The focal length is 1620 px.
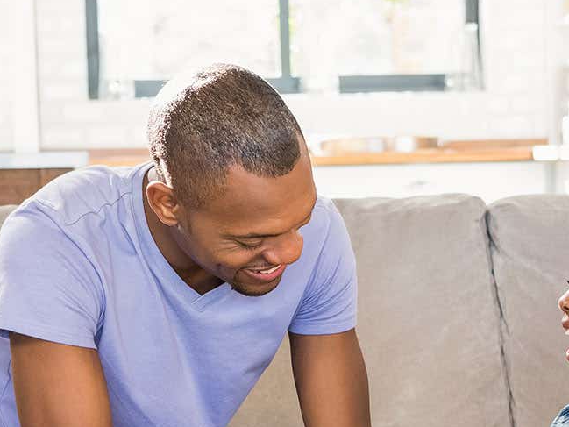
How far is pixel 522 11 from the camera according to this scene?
22.1ft

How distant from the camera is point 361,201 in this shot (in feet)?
8.98

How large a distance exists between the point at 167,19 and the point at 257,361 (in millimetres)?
5091

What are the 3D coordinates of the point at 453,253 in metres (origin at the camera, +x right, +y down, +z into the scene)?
(0.28, 0.07, 2.67)

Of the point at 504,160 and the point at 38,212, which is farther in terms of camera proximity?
the point at 504,160

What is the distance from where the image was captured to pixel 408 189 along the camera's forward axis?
5.68 metres

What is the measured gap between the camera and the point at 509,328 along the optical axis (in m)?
2.63

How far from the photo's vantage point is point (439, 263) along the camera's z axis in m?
2.66

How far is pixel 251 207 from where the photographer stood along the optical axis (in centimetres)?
155

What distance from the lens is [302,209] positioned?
1580 millimetres

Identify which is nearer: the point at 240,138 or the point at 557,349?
the point at 240,138

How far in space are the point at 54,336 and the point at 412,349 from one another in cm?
108

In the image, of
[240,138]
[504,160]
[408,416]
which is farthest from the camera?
[504,160]

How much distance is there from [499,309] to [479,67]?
4.24 m

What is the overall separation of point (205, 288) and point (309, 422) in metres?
0.21

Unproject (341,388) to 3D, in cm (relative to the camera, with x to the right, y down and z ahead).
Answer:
(6, 20, 182)

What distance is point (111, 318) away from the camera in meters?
1.69

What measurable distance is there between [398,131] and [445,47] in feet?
1.47

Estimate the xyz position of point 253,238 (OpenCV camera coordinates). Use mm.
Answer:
(-29, 25, 1580)

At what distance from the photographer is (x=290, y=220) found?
157 cm

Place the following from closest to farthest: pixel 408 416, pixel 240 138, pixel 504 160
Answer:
1. pixel 240 138
2. pixel 408 416
3. pixel 504 160

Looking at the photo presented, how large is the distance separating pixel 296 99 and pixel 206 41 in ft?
1.50

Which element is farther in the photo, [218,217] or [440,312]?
[440,312]
